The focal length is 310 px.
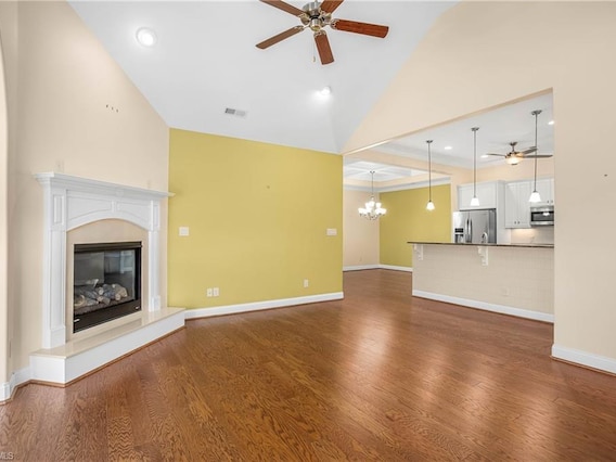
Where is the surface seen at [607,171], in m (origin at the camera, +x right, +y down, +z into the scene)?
(2.73, -0.54, 2.79)

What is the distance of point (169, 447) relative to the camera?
187cm

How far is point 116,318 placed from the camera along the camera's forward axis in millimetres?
3593

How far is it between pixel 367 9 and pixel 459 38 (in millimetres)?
1181

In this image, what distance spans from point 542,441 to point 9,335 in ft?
12.6

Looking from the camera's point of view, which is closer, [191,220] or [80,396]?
[80,396]

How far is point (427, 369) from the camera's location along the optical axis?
2.89 metres

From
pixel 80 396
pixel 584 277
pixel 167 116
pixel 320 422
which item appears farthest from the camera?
pixel 167 116

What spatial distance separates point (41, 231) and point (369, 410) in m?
3.10

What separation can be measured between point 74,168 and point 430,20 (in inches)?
176

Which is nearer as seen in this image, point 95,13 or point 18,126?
point 18,126

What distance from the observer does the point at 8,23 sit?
8.05ft

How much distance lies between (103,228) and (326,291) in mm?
3708

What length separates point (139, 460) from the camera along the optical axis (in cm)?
177

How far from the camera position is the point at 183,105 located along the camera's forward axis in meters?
4.32

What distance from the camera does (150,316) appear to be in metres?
3.91

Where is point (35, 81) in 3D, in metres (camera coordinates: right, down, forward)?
(-2.34, -1.28, 2.75)

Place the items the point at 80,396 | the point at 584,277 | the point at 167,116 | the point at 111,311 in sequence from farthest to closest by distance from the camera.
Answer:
the point at 167,116, the point at 111,311, the point at 584,277, the point at 80,396

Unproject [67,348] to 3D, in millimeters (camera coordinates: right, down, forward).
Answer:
(-2128, 1045, 2832)

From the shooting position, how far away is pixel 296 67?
4.27 meters

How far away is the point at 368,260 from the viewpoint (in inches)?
433

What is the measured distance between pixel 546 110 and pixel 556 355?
3.61 metres
